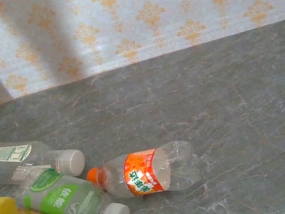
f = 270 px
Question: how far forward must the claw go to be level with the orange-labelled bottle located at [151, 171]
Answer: The along-axis distance from the fingertips to the orange-labelled bottle located at [151, 171] works out to 8 inches.

